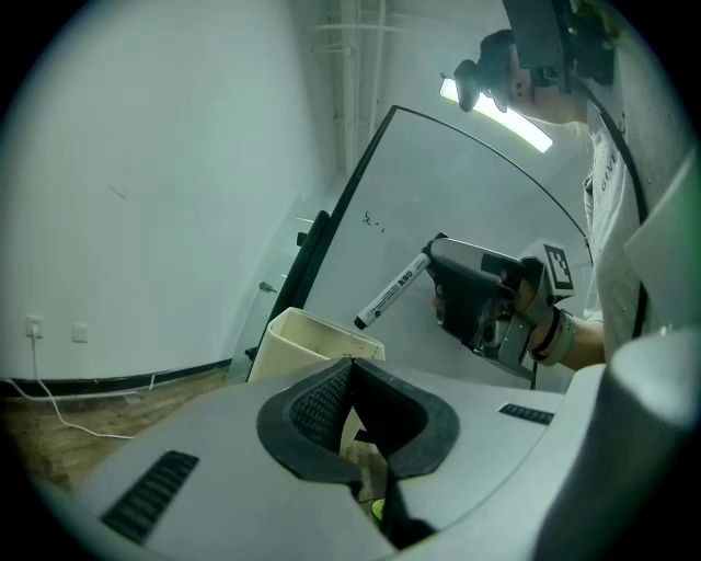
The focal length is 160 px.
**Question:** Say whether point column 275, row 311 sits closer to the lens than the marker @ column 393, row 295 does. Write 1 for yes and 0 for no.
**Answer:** 0

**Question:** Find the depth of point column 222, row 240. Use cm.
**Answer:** 120.5cm

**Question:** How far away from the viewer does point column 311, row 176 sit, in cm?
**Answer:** 209.7cm

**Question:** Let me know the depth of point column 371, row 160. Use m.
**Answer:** 0.342m

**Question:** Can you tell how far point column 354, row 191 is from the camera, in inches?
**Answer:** 12.3in

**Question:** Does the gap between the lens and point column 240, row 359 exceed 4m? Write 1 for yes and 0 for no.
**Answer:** 0

